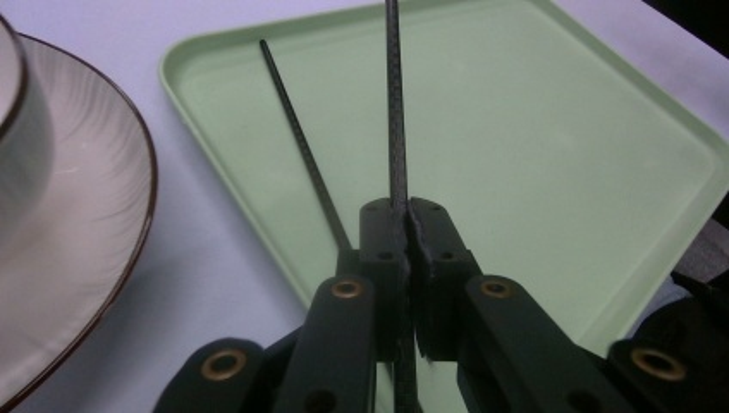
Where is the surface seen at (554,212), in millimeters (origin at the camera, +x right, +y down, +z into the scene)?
(117, 3, 230)

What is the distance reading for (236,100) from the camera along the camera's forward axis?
8.25 inches

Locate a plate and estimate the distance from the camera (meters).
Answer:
(78, 258), 0.140 meters

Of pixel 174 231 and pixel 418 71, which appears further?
pixel 418 71

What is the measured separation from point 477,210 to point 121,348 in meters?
0.18

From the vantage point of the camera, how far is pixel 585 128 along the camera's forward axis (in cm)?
28.9

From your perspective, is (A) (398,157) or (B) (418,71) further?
(B) (418,71)

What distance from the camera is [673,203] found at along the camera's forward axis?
0.877ft

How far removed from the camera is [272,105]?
21.5 centimetres

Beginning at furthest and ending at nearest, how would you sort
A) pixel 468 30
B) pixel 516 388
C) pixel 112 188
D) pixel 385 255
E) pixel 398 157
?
pixel 468 30 → pixel 112 188 → pixel 398 157 → pixel 385 255 → pixel 516 388

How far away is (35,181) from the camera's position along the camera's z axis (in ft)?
0.36

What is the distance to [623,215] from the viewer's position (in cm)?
24.6

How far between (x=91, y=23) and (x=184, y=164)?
11.6cm

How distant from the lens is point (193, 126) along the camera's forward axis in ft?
0.59

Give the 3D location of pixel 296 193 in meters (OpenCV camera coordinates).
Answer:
(-0.034, -0.007, 0.188)

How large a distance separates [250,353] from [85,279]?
111 millimetres

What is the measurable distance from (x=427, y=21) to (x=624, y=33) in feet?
0.86

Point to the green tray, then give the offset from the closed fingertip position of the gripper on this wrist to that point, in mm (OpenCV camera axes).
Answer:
(551,147), offset (123, -50, 150)

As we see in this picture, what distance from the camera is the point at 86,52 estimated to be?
0.667 ft
